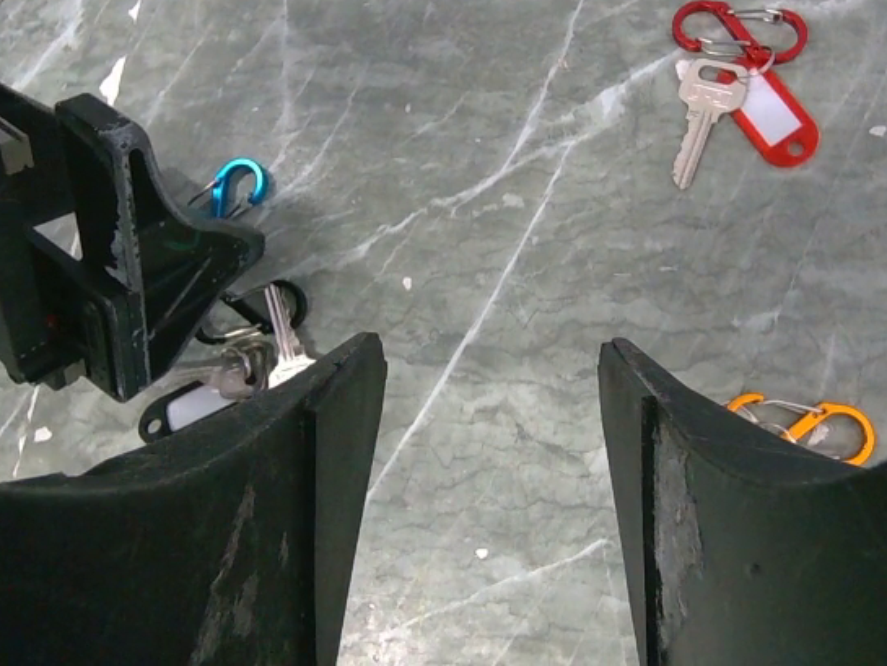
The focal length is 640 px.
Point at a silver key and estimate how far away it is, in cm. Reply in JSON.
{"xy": [707, 96], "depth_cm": 25.1}
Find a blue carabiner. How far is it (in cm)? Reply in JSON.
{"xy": [233, 170], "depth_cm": 28.1}
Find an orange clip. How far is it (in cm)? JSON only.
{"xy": [816, 414], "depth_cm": 22.7}
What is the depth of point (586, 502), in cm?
23.8
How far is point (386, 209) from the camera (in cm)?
26.8
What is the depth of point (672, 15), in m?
0.261
